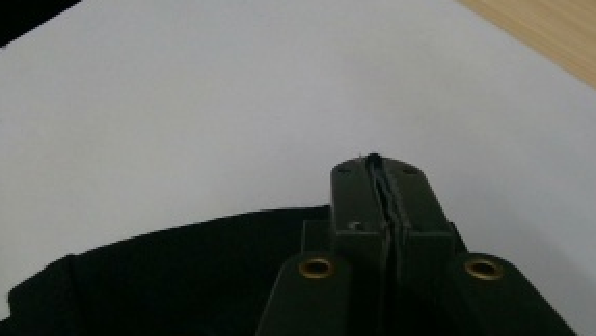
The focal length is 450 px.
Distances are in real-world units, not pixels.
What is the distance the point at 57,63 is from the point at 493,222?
30.5 centimetres

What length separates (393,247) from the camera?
84 millimetres

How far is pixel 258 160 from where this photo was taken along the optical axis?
24.1 cm

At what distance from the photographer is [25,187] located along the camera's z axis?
274 millimetres

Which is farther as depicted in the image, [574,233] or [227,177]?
[227,177]

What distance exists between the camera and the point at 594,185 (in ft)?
0.625

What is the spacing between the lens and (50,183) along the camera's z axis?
10.63 inches

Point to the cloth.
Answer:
(148, 297)

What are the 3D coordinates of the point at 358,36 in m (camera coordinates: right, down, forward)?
(0.036, -0.079, 0.269)

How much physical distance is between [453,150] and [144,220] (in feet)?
0.529

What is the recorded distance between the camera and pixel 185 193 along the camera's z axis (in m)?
0.242

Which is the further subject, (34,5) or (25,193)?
(34,5)

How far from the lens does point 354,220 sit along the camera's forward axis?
0.086 metres

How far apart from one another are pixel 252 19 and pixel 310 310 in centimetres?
26.5

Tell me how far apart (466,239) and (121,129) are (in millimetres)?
206

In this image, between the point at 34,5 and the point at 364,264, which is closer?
the point at 364,264

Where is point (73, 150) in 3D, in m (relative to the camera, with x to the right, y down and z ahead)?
(-0.134, -0.011, 0.280)

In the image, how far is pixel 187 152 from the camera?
256mm

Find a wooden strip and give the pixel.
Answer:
(594, 28)
